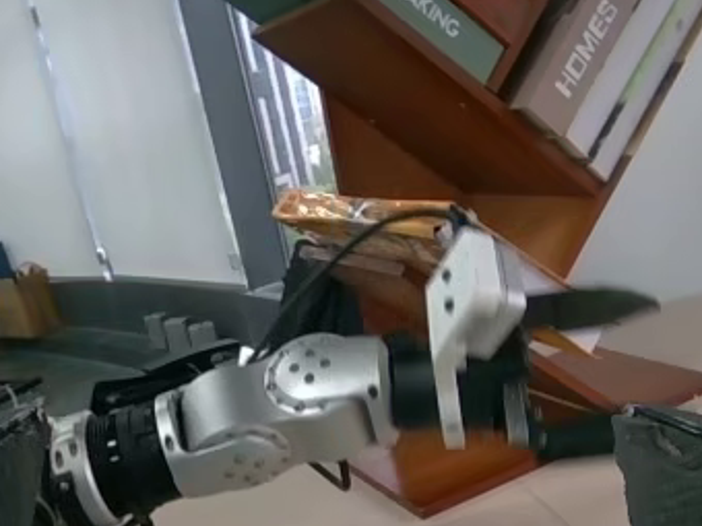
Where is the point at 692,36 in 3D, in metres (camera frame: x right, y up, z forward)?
(0.235, 0.156, 0.614)

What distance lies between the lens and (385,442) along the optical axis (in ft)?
1.310

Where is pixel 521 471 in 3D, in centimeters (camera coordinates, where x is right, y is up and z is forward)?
(11.5, -14.3, 56.0)

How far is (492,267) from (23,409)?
0.280m

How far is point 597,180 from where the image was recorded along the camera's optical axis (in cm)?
58.1

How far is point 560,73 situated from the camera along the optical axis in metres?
0.533

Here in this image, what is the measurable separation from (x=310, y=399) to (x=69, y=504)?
0.451ft

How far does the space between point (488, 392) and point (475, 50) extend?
0.766 ft

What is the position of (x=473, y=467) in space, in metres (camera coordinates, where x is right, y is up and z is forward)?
(0.085, -0.143, 0.567)

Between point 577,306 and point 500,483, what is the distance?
8.27 inches

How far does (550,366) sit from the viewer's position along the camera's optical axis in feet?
1.929

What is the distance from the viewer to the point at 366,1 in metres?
0.483

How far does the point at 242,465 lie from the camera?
1.277ft

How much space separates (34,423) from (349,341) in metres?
0.311

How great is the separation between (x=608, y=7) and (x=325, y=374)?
0.318m

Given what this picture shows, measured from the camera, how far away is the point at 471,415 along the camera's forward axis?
14.99 inches

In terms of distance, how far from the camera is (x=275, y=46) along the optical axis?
61.1 cm

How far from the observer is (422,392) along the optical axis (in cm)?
38.6
